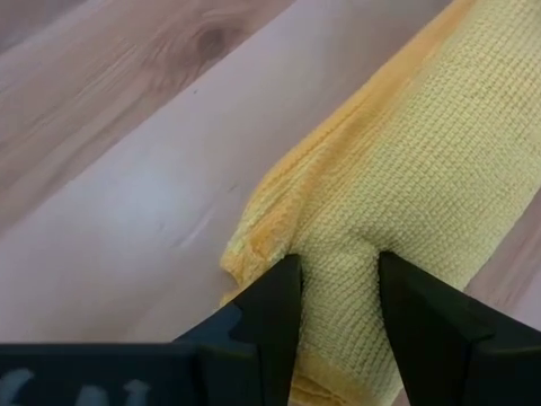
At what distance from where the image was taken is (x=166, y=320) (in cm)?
11.8

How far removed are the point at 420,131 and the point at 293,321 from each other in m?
0.069

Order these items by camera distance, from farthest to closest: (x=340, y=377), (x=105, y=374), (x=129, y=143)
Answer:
(x=129, y=143) → (x=340, y=377) → (x=105, y=374)

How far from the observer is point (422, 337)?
7.1 cm

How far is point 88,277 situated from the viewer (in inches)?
4.61

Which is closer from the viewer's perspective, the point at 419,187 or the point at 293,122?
the point at 419,187

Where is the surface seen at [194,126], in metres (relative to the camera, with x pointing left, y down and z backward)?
(0.026, -0.026, -0.130)

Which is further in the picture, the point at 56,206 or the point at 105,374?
the point at 56,206

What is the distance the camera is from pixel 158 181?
0.125 meters

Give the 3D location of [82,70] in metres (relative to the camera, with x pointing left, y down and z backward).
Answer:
(0.063, -0.045, -0.129)

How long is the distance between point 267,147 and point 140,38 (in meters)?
0.060

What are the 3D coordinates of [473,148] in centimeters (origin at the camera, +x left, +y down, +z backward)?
(-6.6, -1.8, -11.2)

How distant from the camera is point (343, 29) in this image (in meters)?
0.144

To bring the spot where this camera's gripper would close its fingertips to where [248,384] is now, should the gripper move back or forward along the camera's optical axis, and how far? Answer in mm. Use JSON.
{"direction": "back", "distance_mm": 58}

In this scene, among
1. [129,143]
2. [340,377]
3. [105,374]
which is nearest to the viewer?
[105,374]

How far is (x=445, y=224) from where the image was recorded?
10.7 cm

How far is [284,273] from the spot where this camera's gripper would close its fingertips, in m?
0.024

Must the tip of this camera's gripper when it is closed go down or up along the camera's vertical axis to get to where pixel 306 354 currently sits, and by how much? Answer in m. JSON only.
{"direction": "down", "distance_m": 0.023}

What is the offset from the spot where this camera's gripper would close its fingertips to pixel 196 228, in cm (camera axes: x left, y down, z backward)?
(4.4, -1.2, -1.5)

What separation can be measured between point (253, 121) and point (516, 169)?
0.300 ft

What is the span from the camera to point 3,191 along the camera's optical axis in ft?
0.391

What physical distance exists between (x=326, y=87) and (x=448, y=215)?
6.6cm

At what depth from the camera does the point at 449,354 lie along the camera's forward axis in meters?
0.061

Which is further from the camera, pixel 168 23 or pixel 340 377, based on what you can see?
pixel 168 23

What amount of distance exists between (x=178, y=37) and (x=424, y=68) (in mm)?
87

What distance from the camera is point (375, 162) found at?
0.109m

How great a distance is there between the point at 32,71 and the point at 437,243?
0.142 metres
